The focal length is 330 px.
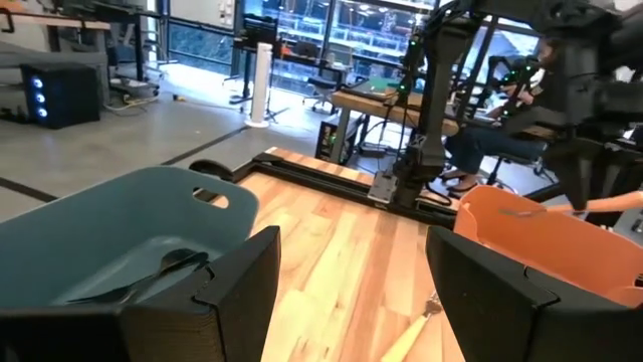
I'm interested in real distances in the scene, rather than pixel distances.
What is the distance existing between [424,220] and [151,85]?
3.934m

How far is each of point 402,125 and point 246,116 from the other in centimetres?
249.5

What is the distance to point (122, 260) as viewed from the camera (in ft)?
1.429

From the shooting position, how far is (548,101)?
0.402m

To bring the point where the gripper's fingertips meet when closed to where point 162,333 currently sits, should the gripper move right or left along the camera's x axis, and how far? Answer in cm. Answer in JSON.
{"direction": "left", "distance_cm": 3.1}

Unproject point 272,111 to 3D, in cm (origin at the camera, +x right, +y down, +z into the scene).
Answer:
(-66.2, -92.8, 413.9)

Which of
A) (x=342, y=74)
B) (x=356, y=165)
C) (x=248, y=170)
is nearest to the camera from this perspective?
(x=248, y=170)

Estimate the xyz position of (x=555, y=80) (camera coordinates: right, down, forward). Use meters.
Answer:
(0.289, -0.129, 0.403)

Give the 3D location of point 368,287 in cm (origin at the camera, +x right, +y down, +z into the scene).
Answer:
(6.6, 15.6, 49.4)

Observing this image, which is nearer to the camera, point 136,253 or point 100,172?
point 136,253

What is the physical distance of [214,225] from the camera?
18.73 inches

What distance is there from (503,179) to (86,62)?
13.621ft

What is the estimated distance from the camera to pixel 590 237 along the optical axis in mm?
559

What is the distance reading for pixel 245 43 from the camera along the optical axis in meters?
3.676

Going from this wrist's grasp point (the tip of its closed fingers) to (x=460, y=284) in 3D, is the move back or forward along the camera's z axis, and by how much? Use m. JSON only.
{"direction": "back", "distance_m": 0.025}

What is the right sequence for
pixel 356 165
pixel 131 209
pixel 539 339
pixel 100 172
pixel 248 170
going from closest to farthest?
pixel 539 339 < pixel 131 209 < pixel 248 170 < pixel 100 172 < pixel 356 165

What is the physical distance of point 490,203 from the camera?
643mm

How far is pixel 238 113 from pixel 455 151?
261.2cm

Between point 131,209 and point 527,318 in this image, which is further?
point 131,209

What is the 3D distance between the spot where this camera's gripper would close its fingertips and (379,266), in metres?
0.458

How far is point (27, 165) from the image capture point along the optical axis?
2.066 m

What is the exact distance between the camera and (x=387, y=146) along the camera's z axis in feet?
10.518

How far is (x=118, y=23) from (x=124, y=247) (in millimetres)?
4183

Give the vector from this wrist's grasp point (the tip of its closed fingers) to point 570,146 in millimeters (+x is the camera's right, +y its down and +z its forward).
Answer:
(260, -61, 244)

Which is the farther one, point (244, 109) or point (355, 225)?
point (244, 109)

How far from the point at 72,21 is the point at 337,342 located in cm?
344.3

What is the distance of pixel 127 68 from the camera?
157.93 inches
